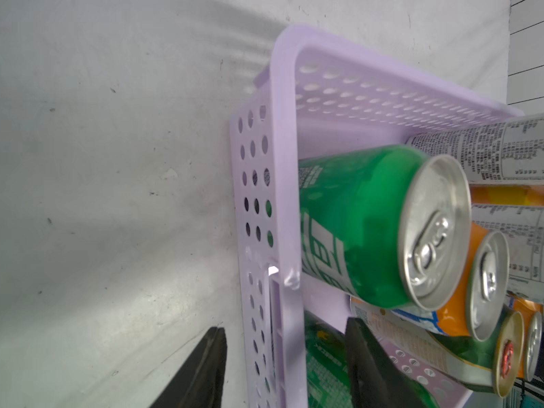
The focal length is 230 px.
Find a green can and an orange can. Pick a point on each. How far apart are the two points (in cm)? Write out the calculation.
Green can: pixel (385, 200), depth ≈ 9.1 cm
Orange can: pixel (469, 315), depth ≈ 11.0 cm
Difference in the image plane ≈ 7.1 cm
Depth difference = 11.0 − 9.1 = 1.9 cm
Total distance = √(difference in the image plane² + depth difference²) = √(7.1² + 1.9²) = 7.3 cm
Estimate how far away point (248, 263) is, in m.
0.147
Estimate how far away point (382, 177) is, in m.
0.094
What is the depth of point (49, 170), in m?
0.107
